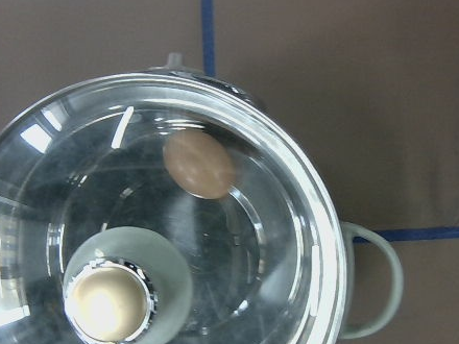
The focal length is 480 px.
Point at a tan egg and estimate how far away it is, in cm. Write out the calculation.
Position in the image: (198, 163)
Endpoints: (167, 142), (231, 185)
Size in pixels = sqrt((231 - 167)^2 + (185 - 142)^2) = 77 px
Real size ≈ 5.1 cm
Depth = focal length * real size / size in pixels = 480 * 5.1 / 77 = 31.8 cm
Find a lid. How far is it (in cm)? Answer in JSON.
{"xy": [145, 188], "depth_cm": 34.6}
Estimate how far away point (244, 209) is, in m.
0.34
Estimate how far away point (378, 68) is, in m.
0.40
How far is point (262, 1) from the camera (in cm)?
40.4
